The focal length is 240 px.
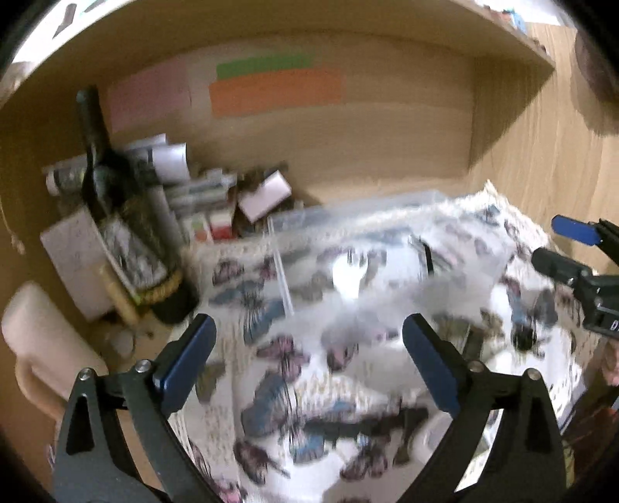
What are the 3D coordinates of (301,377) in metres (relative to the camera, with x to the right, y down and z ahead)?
(-0.008, 0.116, 0.195)

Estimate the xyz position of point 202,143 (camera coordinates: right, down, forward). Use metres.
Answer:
(-0.168, -0.167, 0.318)

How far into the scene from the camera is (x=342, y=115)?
1.136ft

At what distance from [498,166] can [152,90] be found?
648mm

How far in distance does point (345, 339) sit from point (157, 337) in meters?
0.231

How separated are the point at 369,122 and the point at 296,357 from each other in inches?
14.80

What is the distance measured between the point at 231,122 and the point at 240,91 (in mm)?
52

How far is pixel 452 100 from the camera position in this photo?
352 millimetres

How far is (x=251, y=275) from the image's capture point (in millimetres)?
304

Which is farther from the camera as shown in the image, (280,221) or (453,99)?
(453,99)

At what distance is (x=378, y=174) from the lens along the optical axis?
1.388ft

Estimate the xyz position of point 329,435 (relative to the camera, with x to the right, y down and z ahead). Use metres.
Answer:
(0.016, 0.150, 0.149)

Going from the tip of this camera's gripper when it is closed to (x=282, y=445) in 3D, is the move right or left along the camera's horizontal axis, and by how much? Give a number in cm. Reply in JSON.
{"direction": "left", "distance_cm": 2.2}

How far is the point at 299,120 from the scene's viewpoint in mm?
337

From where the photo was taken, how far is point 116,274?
23.0cm

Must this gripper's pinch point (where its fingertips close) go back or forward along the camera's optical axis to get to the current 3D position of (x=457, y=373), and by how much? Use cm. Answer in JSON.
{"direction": "back", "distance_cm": 7.0}

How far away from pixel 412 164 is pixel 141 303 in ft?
1.739

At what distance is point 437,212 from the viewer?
40.4 cm

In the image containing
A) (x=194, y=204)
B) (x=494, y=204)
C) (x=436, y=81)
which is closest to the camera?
(x=194, y=204)

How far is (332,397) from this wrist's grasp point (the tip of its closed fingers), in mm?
106

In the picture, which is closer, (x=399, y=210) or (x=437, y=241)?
(x=437, y=241)

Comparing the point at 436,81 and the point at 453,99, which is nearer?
the point at 436,81

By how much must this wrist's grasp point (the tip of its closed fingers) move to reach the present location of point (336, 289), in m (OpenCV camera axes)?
(0.033, 0.013, 0.150)

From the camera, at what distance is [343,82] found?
0.313 meters

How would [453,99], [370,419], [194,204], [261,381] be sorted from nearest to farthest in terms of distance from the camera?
[370,419] → [261,381] → [194,204] → [453,99]

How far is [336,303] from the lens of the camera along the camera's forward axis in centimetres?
26.4

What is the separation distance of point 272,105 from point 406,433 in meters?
0.433
